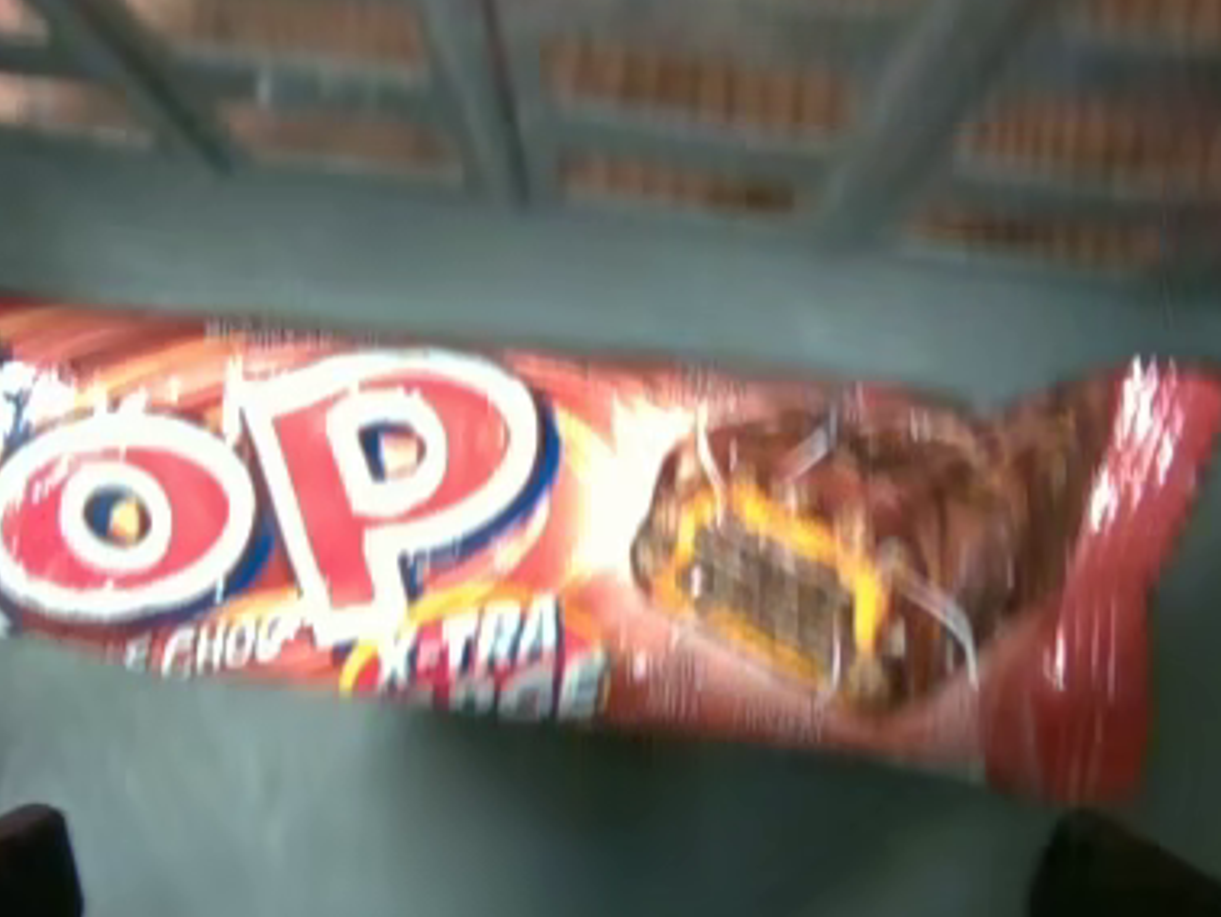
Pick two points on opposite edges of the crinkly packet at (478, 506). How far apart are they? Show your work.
True size ≈ 4.2 cm
Edge pixels: (463, 712), (490, 351)
Size in pixels = √((490 - 463)² + (712 - 351)²) = 362 px
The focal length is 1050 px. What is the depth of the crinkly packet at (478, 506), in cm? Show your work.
Distance = focal length × true size / size in pixels = 1050 × 4.2 / 362 = 12.2 cm
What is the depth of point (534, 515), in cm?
11.8
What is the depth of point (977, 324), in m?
0.126
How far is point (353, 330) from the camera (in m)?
0.132
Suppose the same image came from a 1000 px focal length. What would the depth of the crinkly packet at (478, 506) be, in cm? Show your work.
Distance = focal length × true size / size in pixels = 1000 × 4.2 / 362 = 11.6 cm
